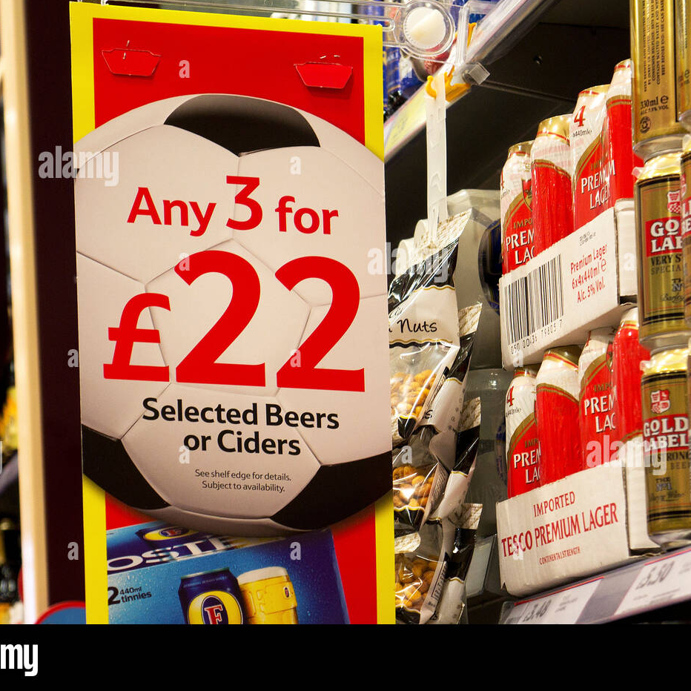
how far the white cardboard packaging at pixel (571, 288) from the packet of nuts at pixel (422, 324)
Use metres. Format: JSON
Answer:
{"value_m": 0.23}
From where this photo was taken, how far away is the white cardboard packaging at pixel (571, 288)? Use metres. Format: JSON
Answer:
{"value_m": 1.58}
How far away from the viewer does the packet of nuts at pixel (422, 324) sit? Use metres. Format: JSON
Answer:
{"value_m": 1.78}
